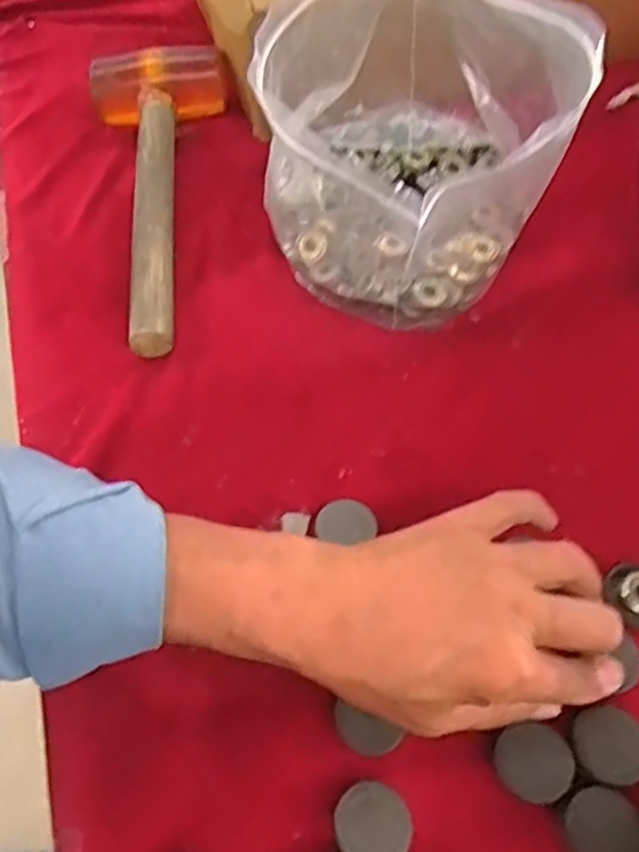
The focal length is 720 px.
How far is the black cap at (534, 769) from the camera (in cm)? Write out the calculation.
Edges: (534, 722), (534, 804)
Actual size ≈ 3.7 cm
Apparent size = 804 - 722 = 82 px
Depth = focal length × actual size / apparent size = 720 × 3.7 / 82 = 32.5 cm
